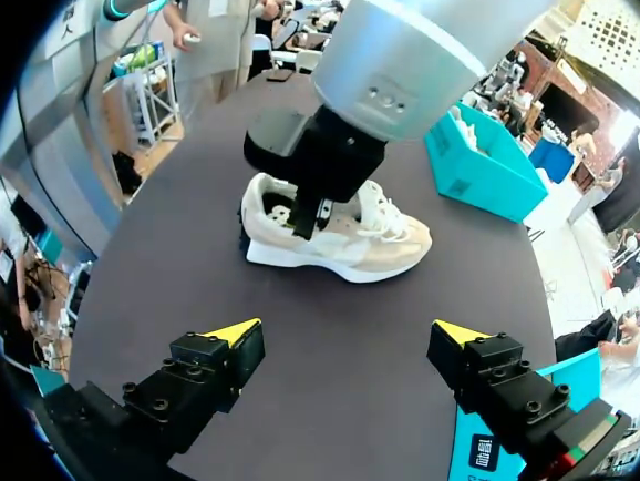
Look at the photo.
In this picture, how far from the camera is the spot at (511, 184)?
It's 39.4 cm away.
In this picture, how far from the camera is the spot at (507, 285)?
It's 36.8 cm away.
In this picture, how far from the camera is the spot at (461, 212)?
It's 46.3 cm away.
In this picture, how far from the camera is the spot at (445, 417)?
It's 23.1 cm away.
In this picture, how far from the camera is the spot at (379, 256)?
It's 30.8 cm away.
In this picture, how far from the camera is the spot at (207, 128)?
It's 51.2 cm away.
